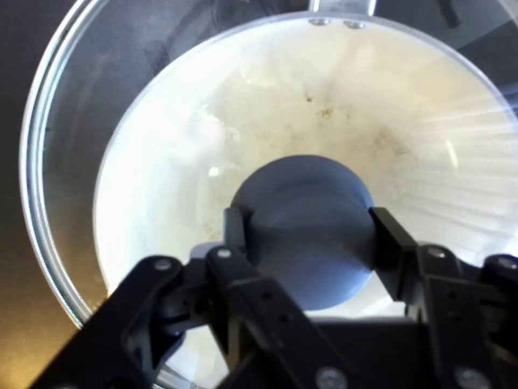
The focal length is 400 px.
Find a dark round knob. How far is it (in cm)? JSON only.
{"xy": [311, 233], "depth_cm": 14.5}
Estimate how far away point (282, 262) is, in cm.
14.7
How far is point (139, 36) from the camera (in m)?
0.279
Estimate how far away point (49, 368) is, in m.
0.080
